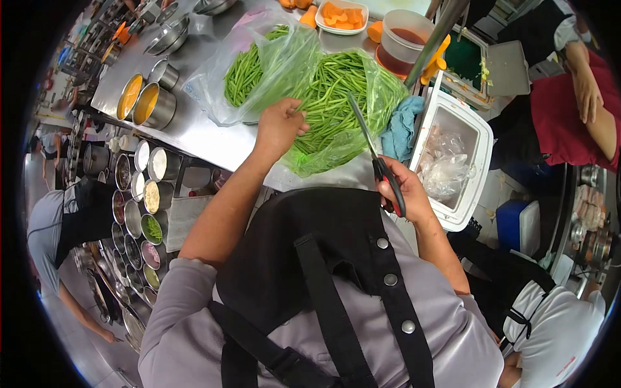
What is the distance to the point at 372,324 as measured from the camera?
15.1 centimetres

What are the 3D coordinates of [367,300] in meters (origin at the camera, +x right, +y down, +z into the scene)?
(0.038, 0.110, 0.175)

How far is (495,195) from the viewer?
1.26 m

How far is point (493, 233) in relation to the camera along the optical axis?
1.25 meters

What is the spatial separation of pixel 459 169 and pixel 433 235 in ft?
1.39

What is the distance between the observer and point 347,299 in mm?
177

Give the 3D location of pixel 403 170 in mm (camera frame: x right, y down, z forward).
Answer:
(130, -35, 331)

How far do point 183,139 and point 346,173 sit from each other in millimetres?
508

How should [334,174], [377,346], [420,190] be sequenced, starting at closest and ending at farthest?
[377,346] < [420,190] < [334,174]

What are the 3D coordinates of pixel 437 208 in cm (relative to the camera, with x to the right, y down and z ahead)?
(38.9, 6.2, 63.8)

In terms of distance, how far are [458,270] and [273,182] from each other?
0.45m

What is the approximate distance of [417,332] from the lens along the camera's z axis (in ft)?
0.46

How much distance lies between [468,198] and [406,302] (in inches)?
24.93

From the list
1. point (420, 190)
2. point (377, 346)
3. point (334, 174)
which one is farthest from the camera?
point (334, 174)

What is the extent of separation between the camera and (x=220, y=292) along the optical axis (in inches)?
6.88

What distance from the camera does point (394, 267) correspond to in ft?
0.67

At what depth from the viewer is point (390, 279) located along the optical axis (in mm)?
186

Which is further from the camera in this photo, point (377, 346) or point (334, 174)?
point (334, 174)

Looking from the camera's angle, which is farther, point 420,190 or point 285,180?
point 285,180

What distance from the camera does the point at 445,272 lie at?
31.6cm

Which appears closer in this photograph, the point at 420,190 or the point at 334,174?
the point at 420,190

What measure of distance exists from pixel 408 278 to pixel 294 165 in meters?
0.32

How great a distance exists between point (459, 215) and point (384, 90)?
1.729ft
